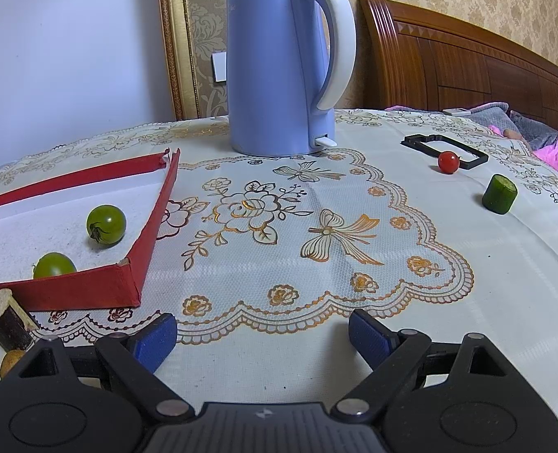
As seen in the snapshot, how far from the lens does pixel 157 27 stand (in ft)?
2.464

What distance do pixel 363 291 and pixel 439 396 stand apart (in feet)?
0.419

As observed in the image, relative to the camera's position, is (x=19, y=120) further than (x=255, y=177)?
Yes

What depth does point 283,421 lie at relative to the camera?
0.051 meters

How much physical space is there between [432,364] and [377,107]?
1018 mm

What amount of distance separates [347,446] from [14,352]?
0.595ft

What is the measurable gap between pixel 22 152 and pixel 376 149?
109.4 centimetres

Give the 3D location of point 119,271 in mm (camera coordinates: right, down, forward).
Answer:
(-92, 25, 159)

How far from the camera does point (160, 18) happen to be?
0.664 metres

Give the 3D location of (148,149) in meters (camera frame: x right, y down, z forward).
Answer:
(-0.209, -0.127, 0.454)

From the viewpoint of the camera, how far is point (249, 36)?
0.316 m

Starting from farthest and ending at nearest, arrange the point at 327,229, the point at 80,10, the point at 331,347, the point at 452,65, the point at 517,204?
the point at 452,65 → the point at 80,10 → the point at 517,204 → the point at 327,229 → the point at 331,347

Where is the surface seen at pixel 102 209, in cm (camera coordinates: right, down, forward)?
(-14.3, -1.6, 22.2)

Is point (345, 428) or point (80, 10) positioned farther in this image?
point (80, 10)

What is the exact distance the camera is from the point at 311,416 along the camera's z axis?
2.04 inches

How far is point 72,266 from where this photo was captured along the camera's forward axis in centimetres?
17.8

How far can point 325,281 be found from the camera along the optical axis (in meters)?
0.190

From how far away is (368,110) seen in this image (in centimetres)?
60.5

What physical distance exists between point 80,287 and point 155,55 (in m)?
0.895

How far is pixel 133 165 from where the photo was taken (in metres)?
0.310

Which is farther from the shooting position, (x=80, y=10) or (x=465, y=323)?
(x=80, y=10)

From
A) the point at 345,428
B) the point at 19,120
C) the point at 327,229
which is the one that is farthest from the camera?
the point at 19,120

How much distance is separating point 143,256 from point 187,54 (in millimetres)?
770
